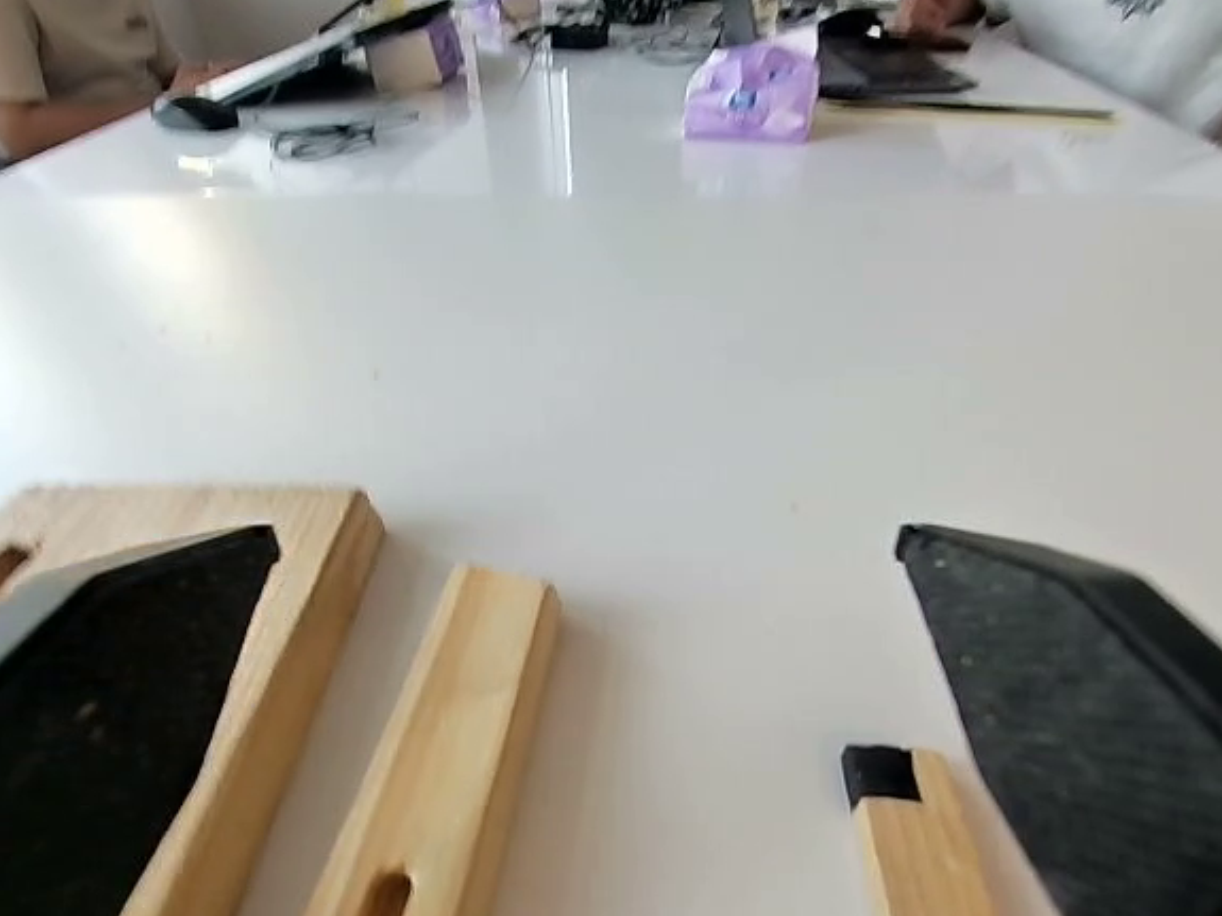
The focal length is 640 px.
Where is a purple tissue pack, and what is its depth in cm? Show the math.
Pixel: (755, 92)
Edge pixels: (687, 92), (817, 92)
Apparent size = 817 - 687 = 130 px
Real size ≈ 11.6 cm
Depth = focal length * real size / apparent size = 640 * 11.6 / 130 = 57.1 cm
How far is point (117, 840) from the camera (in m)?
0.063
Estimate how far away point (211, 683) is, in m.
0.081
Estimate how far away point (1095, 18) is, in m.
0.782
